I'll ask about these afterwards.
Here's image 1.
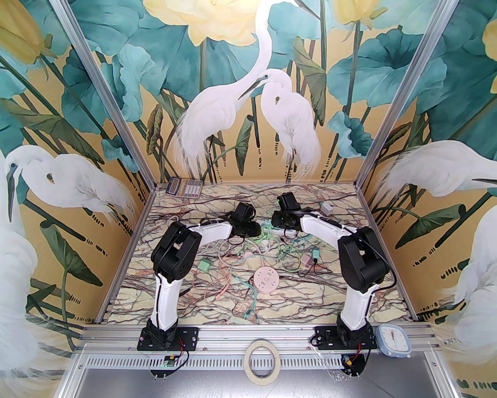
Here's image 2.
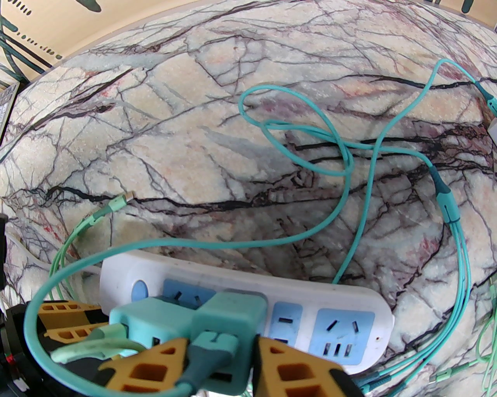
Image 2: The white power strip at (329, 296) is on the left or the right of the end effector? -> right
